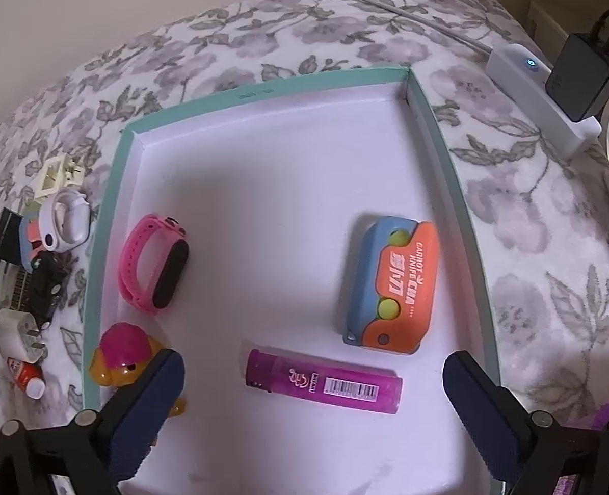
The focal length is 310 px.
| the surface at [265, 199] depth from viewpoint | 199 mm |
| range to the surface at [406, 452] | 132 mm |
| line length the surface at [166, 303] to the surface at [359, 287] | 114 mm |
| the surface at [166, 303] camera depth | 175 mm |
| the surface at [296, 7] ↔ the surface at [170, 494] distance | 479 mm |
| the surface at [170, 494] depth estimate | 138 mm |
